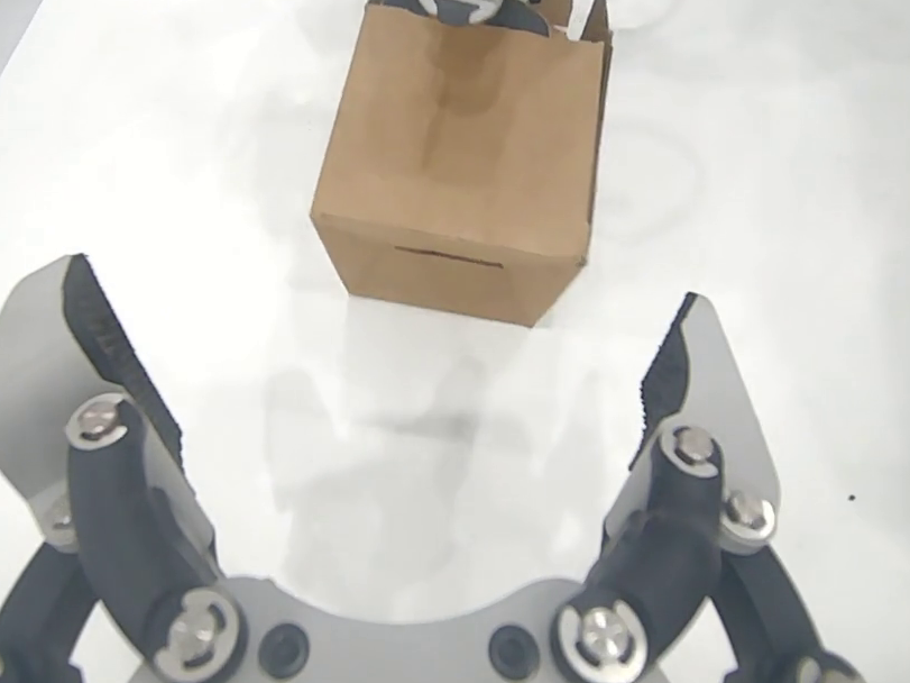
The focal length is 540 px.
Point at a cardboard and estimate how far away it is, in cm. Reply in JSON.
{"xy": [461, 163], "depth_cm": 16.8}
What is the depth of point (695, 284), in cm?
23.1
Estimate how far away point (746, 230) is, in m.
0.240
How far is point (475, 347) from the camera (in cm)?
22.2
